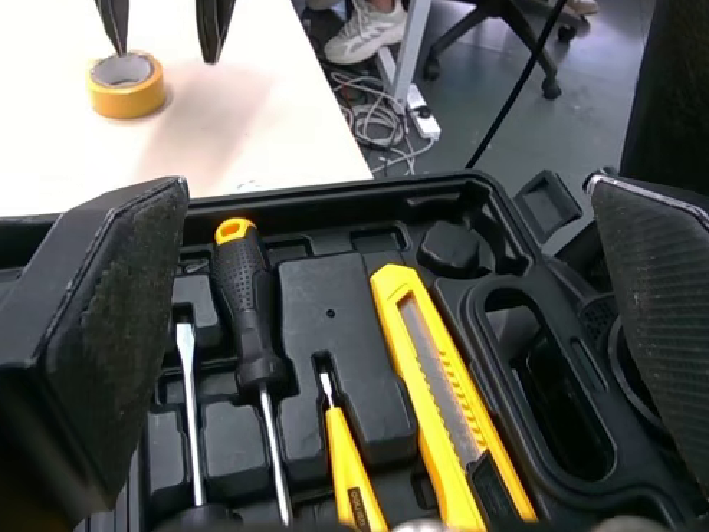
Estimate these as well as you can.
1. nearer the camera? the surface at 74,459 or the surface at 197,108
The surface at 74,459
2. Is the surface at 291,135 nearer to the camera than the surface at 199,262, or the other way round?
The surface at 199,262
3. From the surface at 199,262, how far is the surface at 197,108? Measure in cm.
14.4 cm
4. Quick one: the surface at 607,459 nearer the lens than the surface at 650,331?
No
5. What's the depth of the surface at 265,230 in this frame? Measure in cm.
27.4 cm
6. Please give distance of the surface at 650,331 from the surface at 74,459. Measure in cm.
7.8 cm
